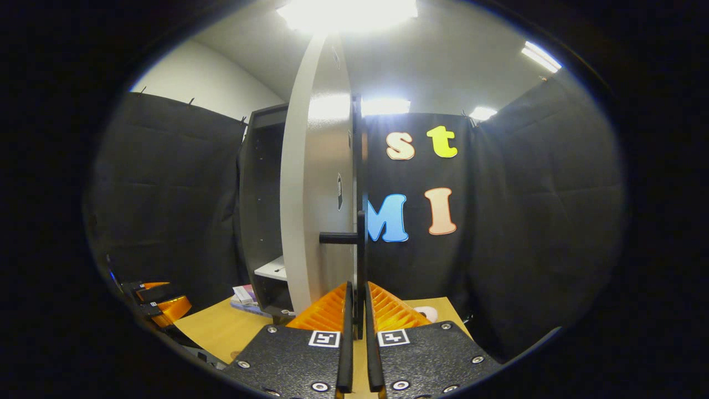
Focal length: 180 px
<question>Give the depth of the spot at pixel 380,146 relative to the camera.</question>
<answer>100.4 centimeters</answer>
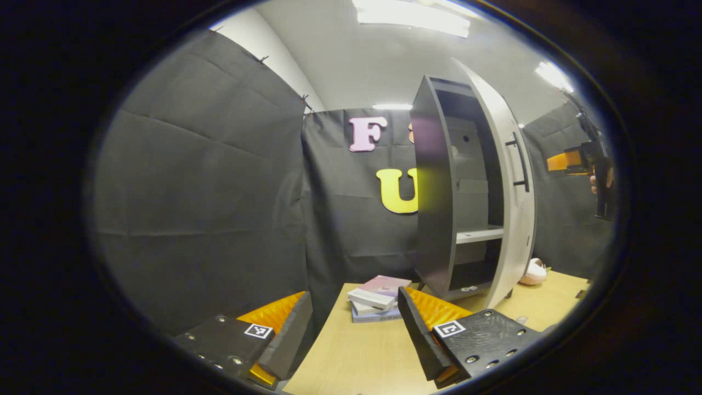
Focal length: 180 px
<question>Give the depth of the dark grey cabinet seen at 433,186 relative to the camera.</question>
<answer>57.9 centimeters</answer>
